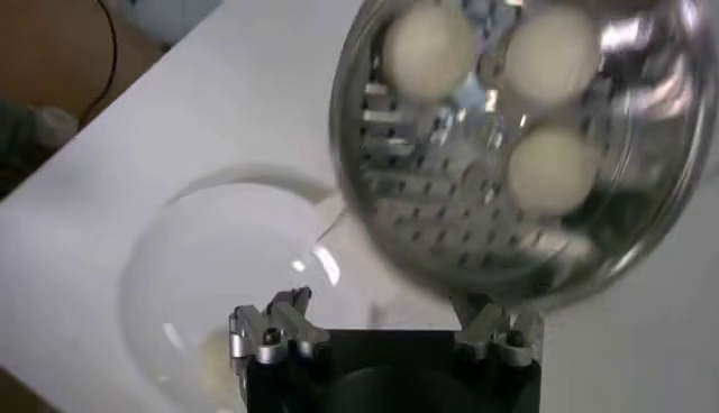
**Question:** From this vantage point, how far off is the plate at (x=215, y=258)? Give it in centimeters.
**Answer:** 46.9 centimeters

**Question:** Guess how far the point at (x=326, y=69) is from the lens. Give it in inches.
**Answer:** 18.0 inches

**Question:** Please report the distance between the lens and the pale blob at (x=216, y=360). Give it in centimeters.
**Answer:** 49.0 centimeters

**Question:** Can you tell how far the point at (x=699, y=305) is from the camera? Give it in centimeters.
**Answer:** 57.3 centimeters

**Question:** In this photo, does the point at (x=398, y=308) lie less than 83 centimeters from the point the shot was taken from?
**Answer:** yes

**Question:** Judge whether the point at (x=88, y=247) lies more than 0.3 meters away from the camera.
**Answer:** yes

